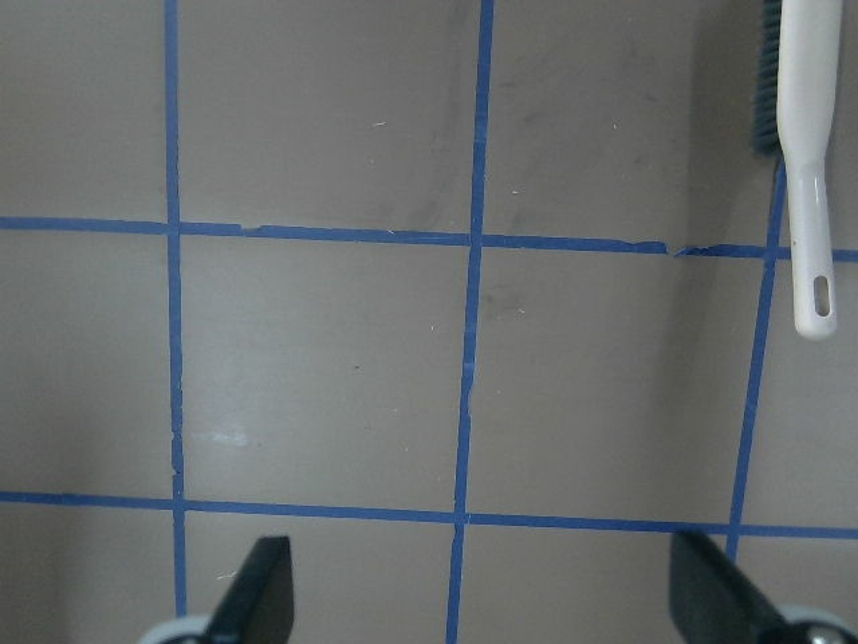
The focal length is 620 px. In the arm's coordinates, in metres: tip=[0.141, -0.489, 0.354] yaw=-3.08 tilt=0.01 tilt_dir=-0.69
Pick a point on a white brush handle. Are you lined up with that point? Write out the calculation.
White brush handle: pixel (809, 20)
Going straight down, the gripper lands at: (452, 351)
Offset right in the picture ≈ 0.243 m
Offset up in the picture ≈ 0.231 m
Picture right, in the arm's axes = (cos(yaw), sin(yaw)) = (cos(-3.08), sin(-3.08)) = (-0.998, -0.062)
Picture up, in the arm's axes = (-sin(yaw), cos(yaw)) = (0.062, -0.998)
Move = offset right × picture right + offset up × picture up = 0.243 × (-0.998, -0.062) + 0.231 × (0.062, -0.998) = (-0.228, -0.246) m
New position = tip + move = (0.141, -0.489) + (-0.228, -0.246) = (-0.087, -0.735) m
Length of the move = √((-0.228)² + (-0.246)²) = 0.335 m
Lined up (within 0.02 m)? 0.335 ≥ 0.02, so no
